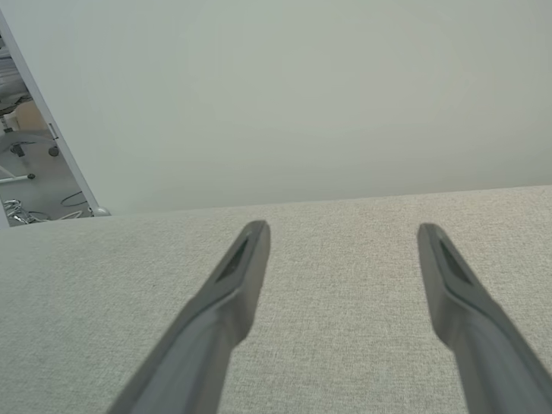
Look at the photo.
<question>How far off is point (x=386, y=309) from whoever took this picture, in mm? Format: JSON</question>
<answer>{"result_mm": 276}</answer>
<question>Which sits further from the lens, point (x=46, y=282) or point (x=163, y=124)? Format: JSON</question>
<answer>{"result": "point (x=163, y=124)"}</answer>
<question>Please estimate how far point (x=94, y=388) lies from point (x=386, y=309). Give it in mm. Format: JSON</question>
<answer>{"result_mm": 217}</answer>
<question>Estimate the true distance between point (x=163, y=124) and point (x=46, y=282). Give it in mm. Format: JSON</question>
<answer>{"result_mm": 411}</answer>
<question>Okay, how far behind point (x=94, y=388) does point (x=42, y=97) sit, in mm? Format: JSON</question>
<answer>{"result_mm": 559}</answer>
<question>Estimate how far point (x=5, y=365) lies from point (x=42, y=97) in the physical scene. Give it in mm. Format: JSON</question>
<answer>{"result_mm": 682}</answer>
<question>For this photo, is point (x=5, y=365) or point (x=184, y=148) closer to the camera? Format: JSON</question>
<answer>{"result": "point (x=5, y=365)"}</answer>
